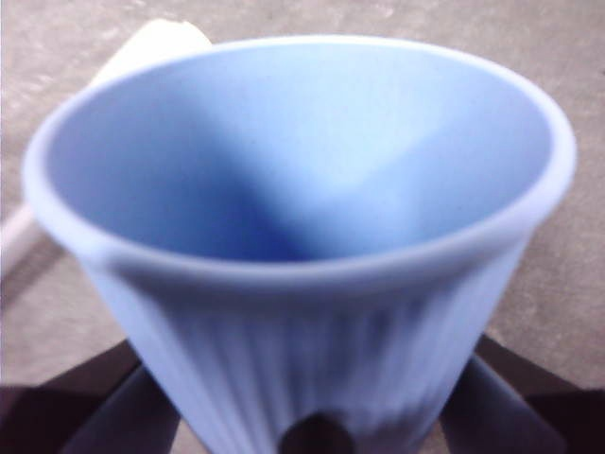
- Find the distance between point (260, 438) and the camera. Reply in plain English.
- Roughly 6.9 cm.
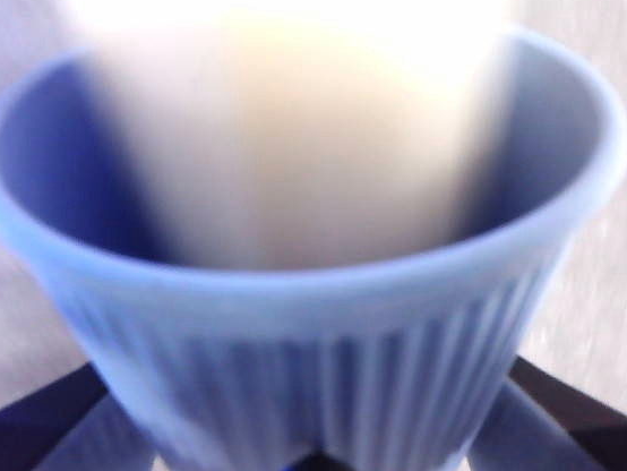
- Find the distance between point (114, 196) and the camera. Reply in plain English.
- Roughly 9.9 cm.
